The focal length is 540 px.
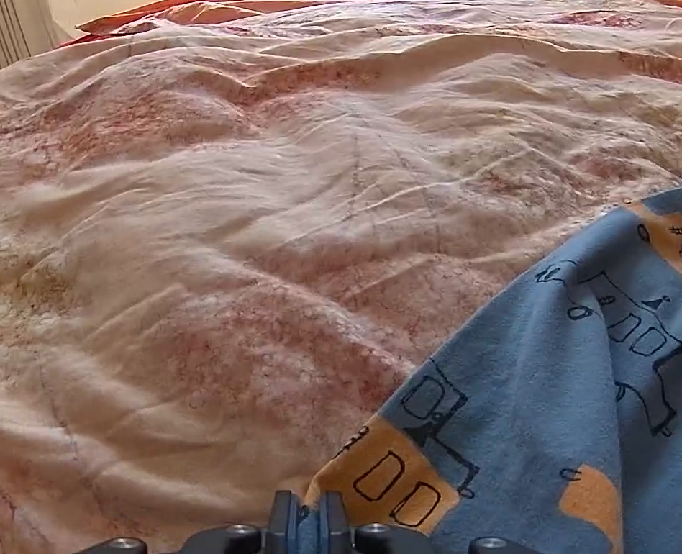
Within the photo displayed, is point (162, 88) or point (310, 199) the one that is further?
point (162, 88)

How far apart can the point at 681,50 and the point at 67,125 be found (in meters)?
0.64

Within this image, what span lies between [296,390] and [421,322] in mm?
59

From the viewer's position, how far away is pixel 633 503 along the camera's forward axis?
140 mm

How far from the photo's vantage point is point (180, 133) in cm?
29.9

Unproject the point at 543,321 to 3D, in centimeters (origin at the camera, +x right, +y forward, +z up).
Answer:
(7.1, 17.9, -1.3)

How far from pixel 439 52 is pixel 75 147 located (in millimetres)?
292

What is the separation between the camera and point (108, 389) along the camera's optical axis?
0.541 ft

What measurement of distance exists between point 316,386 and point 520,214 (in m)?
0.14

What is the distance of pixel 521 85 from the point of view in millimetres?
376

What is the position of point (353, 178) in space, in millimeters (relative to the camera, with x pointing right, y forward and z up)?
(7, 273, 51)

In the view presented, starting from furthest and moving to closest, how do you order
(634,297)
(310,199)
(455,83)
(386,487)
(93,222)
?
(455,83) > (310,199) > (93,222) > (634,297) > (386,487)

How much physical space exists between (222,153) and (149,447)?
17.9 cm

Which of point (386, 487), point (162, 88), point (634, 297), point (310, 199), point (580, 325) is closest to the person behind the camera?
point (386, 487)

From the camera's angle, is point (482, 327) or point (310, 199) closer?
point (482, 327)

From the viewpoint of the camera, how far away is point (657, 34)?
58.9 centimetres

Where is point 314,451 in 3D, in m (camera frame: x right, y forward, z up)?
(-0.008, 0.156, -0.053)

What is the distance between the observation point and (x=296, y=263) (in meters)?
0.22

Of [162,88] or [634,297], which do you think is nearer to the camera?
[634,297]

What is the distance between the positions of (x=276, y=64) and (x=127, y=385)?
320 millimetres

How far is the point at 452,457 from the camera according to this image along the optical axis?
146 millimetres

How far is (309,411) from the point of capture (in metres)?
0.17

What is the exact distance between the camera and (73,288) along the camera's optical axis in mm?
200
